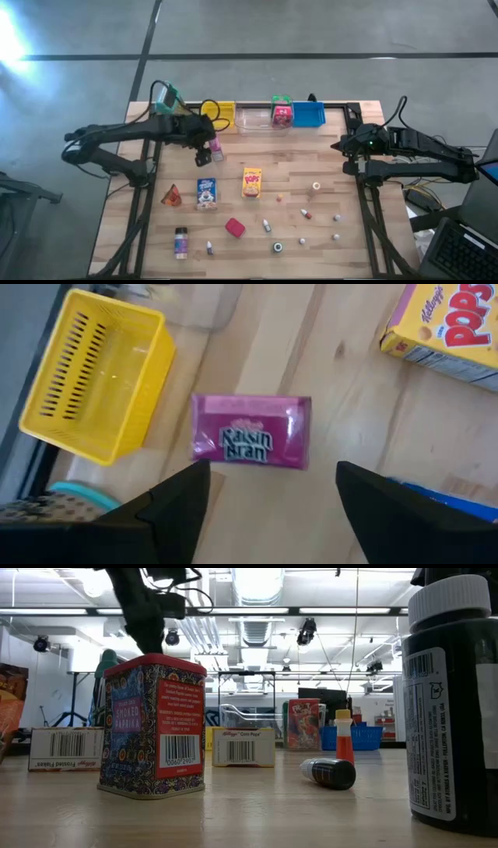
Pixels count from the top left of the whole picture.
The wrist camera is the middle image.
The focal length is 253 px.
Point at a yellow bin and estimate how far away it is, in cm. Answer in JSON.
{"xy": [93, 372], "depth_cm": 29.5}
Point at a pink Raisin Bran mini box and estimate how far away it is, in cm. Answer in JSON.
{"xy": [252, 432], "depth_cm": 14.2}
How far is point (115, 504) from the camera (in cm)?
28.6
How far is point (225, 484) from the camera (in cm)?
27.1
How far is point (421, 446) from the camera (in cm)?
24.1
